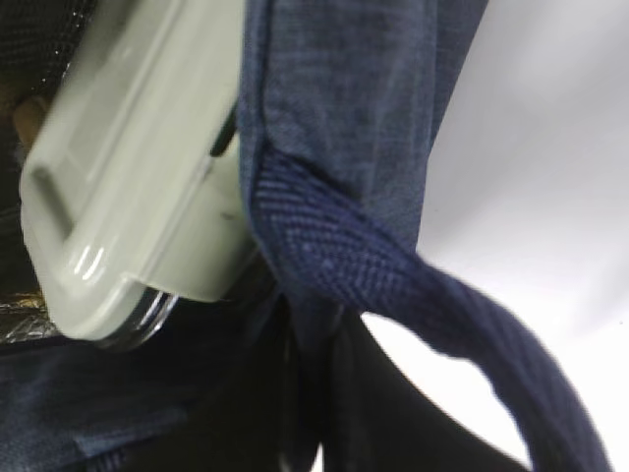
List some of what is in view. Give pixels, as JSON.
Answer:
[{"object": "handle", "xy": [442, 306]}]

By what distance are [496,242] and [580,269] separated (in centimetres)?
3.4

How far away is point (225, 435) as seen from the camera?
0.205 feet

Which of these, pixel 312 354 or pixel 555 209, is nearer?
pixel 312 354

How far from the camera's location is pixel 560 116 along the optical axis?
0.198m

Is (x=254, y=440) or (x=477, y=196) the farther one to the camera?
(x=477, y=196)

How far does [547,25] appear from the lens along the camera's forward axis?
0.196m

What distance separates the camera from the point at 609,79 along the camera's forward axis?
0.622ft

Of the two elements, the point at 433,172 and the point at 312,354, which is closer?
the point at 312,354

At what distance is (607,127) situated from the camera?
191 mm

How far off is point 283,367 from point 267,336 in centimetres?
1.1

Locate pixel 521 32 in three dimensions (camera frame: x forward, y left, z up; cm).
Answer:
(20.0, -8.4, 7.6)

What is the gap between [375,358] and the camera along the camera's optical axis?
0.086 metres

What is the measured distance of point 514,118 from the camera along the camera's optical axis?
0.676 feet

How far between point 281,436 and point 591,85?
0.623ft

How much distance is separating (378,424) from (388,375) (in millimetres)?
15

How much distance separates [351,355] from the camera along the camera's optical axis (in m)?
0.086

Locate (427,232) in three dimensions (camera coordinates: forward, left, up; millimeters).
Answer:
(228, -52, -7)
